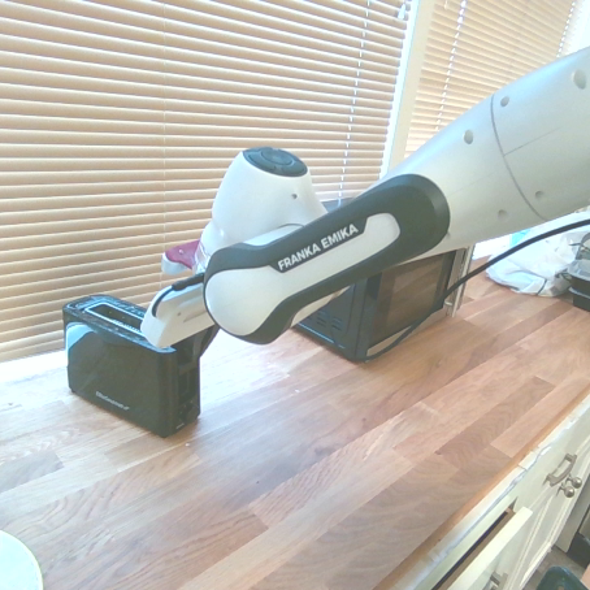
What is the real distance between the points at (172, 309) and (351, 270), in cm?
26.3
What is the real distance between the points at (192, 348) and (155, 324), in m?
0.134
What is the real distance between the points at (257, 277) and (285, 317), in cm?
4.3
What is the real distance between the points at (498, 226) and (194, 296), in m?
0.362
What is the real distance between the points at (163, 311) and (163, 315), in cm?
0.5
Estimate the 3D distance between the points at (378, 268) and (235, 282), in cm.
13.6
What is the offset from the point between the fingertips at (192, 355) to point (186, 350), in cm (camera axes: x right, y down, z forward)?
-0.6, -0.8, -1.2
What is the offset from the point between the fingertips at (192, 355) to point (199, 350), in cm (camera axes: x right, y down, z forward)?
1.7, -0.9, -2.4
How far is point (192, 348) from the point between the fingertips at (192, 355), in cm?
3.2
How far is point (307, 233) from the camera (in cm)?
42.6
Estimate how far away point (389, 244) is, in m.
0.400
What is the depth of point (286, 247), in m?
0.437
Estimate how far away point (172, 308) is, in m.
0.584
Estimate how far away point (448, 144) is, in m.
0.390
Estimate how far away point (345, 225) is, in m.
0.408
